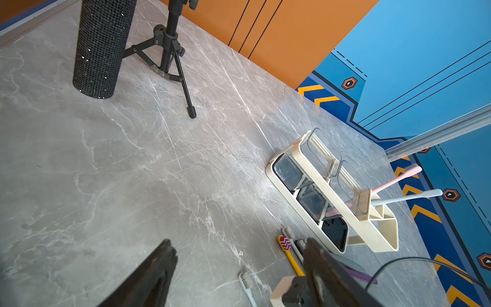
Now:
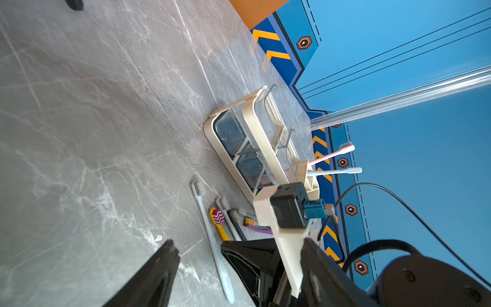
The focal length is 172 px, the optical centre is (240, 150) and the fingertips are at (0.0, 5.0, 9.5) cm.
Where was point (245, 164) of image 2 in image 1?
[306, 198]
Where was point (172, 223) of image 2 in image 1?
[249, 243]
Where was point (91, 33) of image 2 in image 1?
[199, 127]
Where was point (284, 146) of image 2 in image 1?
[335, 175]
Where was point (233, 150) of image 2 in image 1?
[292, 186]
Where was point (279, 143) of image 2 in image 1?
[330, 174]
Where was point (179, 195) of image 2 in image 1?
[252, 222]
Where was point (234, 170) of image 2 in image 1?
[296, 204]
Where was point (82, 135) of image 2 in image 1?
[197, 182]
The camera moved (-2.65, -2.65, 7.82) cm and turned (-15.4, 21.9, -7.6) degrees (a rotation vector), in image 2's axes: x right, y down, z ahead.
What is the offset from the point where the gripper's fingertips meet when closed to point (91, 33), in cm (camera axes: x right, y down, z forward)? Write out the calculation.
Match in image 1: (199, 127)
Lens distortion: small
Without the rotation = (199, 127) rotated by (15.4, -21.9, 7.6) degrees = (118, 54)
Shift in x = 118 - 91 = 27 px
Pixels from centre = 118 - 240 = -122 px
Depth = (focal length * move right - pixels from centre * move ahead) / shift = (172 * (-2.65) - (-122) * 7.82) / 27 = (-455.8 - (-954.04)) / 27 = 498.24 / 27 = 18.5 cm
Right of the camera: about -16.0 cm
Down from the camera: about -11.8 cm
Offset = (right, down, depth) - fingertips = (-16.0, -11.8, 18.5) - (0.0, 5.0, 9.5) = (-16.0, -16.8, 9.0) cm
Between the fingers? no
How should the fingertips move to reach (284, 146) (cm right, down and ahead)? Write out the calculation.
Match in image 1: (335, 175)
Lens distortion: small
Without the rotation = (335, 175) rotated by (15.4, -21.9, 7.6) degrees = (260, 135)
Shift in x = 260 - 284 = -24 px
Pixels from centre = 260 - 240 = 20 px
Depth = (focal length * move right - pixels from centre * move ahead) / shift = (172 * (-2.65) - 20 * 7.82) / (-24) = (-455.8 - 156.4) / (-24) = -612.2 / (-24) = 25.5 cm
Right of the camera = (x - centre x) * depth / focal length = (284 - 240) * 25.5 / 172 = 6.5 cm
Down from the camera = (y - centre y) * depth / focal length = (146 - 150) * 25.5 / 172 = -0.6 cm
Offset = (right, down, depth) - fingertips = (6.5, -0.6, 25.5) - (0.0, 5.0, 9.5) = (6.5, -5.6, 16.0) cm
Between the fingers? no
